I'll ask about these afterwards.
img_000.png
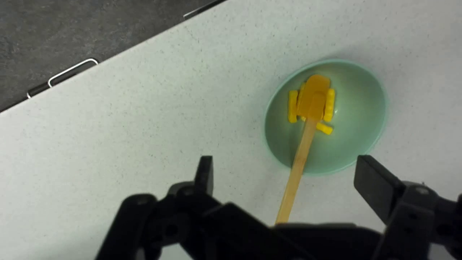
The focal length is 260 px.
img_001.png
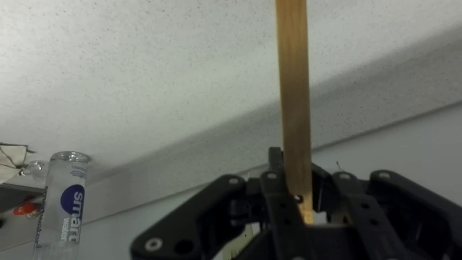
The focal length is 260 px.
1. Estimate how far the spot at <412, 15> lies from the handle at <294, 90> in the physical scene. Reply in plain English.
As the crow flies, the handle at <294, 90> to the spot at <412, 15> is 37.1 centimeters.
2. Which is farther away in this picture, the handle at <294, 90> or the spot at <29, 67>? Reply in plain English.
When the handle at <294, 90> and the spot at <29, 67> are compared by camera distance, the farther is the spot at <29, 67>.
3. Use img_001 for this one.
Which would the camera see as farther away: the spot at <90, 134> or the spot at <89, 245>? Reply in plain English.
Between the spot at <90, 134> and the spot at <89, 245>, the greater distance from the camera belongs to the spot at <89, 245>.
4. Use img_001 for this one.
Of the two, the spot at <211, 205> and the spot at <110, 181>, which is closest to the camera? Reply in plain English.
Out of the spot at <211, 205> and the spot at <110, 181>, closest to the camera is the spot at <211, 205>.
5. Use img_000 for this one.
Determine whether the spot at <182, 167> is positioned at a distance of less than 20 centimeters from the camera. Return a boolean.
False
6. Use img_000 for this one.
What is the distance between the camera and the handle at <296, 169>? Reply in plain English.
The z-distance from the camera to the handle at <296, 169> is 37.1 centimeters.
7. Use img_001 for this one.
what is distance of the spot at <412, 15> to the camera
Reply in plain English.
Relative to the camera, the spot at <412, 15> sits at a depth of 37.2 centimeters.
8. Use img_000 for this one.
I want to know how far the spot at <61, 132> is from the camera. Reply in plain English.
The camera is separated from the spot at <61, 132> by 42.5 centimeters.
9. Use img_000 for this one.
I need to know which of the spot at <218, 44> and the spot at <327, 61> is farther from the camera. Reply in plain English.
Comparing the spot at <218, 44> with the spot at <327, 61>, the object at greater depth is the spot at <218, 44>.
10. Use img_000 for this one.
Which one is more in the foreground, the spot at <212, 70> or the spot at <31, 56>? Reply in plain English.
When the spot at <212, 70> and the spot at <31, 56> are compared by distance to the camera, the closer is the spot at <212, 70>.
